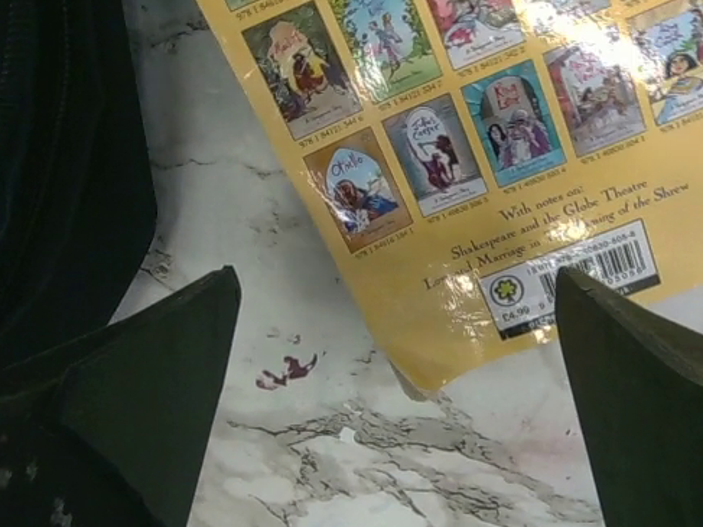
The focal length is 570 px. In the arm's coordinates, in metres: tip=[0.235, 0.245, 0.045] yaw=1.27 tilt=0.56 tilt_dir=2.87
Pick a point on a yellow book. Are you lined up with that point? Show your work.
Yellow book: pixel (484, 54)
Going straight down, the gripper lands at: (398, 252)
Error right in the picture ≈ 0.025 m
Error up in the picture ≈ 0.057 m
Picture right, in the arm's axes = (cos(yaw), sin(yaw)) = (cos(1.27), sin(1.27)) = (0.296, 0.955)
Picture up, in the arm's axes = (-sin(yaw), cos(yaw)) = (-0.955, 0.296)
Move = error right × picture right + error up × picture up = 0.025 × (0.296, 0.955) + 0.057 × (-0.955, 0.296) = (-0.047, 0.041) m
Goal = tip + move = (0.235, 0.245) + (-0.047, 0.041) = (0.188, 0.286) m
Length of the move = √((-0.047)² + 0.041²) = 0.062 m
Lined up (within 0.02 m)? 0.062 ≥ 0.02, so no
